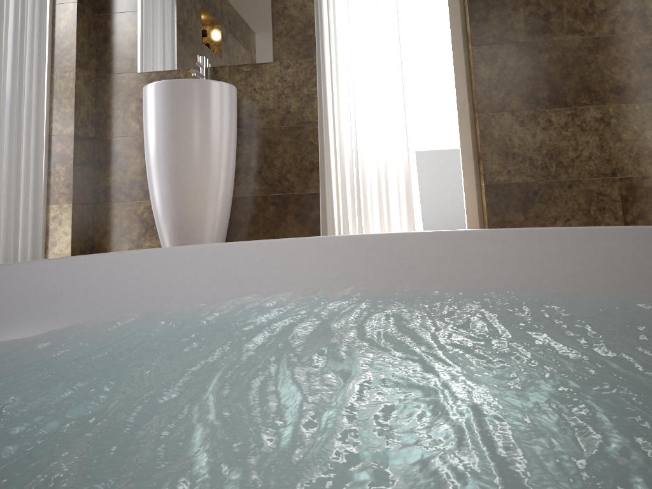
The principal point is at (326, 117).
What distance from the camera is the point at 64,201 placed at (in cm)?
279

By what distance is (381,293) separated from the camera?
1314mm

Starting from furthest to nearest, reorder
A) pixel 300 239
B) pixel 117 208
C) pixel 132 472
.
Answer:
1. pixel 117 208
2. pixel 300 239
3. pixel 132 472

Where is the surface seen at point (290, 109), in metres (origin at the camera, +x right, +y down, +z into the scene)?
(-0.19, -0.05, 2.93)

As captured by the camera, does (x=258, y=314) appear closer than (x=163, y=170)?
Yes

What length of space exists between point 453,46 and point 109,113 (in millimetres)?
1929

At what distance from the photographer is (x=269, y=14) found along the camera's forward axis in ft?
9.89

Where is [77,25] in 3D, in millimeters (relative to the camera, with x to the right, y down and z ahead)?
(-1328, -496, 2940)

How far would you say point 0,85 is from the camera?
225cm

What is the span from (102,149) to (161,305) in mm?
2048

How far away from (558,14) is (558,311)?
7.08 feet

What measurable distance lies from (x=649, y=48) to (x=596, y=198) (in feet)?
2.64

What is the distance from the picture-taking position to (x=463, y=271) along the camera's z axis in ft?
4.45

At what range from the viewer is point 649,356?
28.0 inches

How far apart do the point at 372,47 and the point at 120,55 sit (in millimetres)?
1419

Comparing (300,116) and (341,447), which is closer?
(341,447)

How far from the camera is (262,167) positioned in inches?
114

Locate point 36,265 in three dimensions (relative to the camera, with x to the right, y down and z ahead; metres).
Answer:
(-0.57, 0.29, 1.08)

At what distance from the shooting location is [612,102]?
2736mm

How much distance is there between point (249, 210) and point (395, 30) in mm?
1210

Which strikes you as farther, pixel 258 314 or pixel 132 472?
pixel 258 314

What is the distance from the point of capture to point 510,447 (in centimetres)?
45

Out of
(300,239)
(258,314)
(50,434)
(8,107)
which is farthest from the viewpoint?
(8,107)
